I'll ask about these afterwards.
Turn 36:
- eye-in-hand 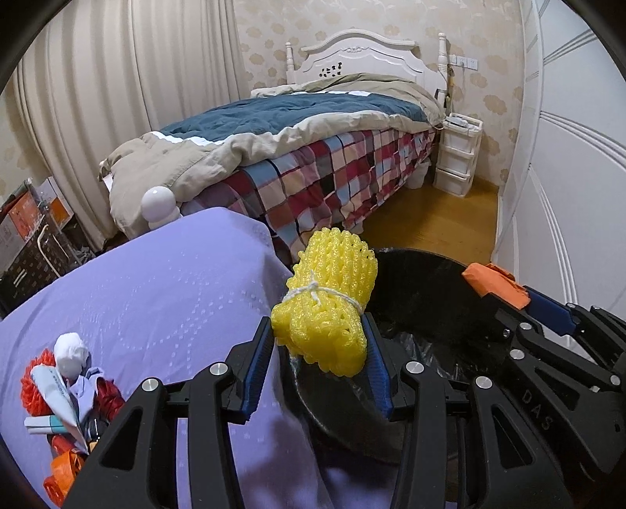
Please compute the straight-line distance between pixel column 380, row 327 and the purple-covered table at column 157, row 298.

31.1 cm

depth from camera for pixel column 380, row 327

35.9 cm

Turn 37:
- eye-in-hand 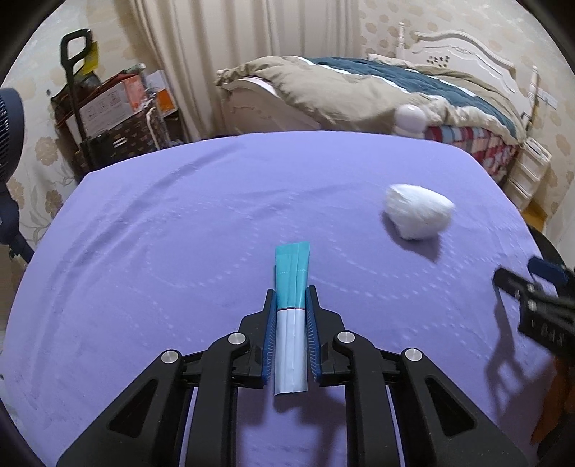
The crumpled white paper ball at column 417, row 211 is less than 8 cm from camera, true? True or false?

false

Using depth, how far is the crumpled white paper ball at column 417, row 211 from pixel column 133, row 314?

22.7 cm

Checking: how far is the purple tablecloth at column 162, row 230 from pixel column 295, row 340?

16.4 cm

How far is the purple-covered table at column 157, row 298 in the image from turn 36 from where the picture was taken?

19.2 cm

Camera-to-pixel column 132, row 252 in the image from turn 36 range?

25.4 cm

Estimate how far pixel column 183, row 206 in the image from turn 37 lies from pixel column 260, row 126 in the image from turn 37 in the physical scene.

93.2 cm

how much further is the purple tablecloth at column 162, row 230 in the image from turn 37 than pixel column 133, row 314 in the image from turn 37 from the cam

5.6 cm

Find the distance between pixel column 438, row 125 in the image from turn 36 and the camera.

123.3 cm

